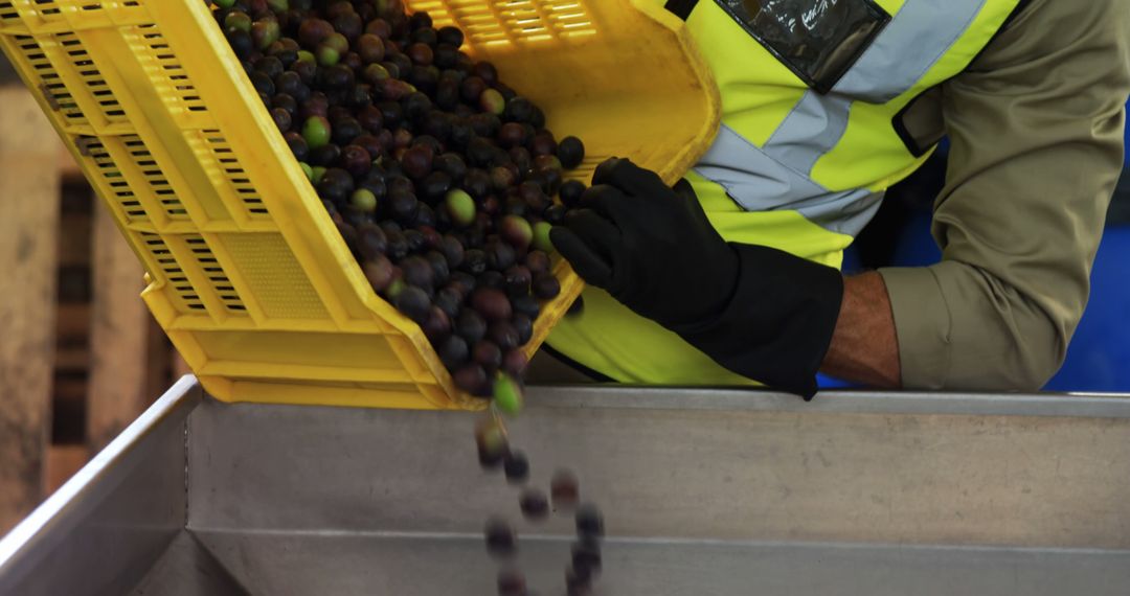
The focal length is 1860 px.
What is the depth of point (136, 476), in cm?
130.1
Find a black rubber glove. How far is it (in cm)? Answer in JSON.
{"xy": [702, 278], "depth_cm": 137.3}
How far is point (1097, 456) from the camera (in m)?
1.363
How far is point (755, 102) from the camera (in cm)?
144.7
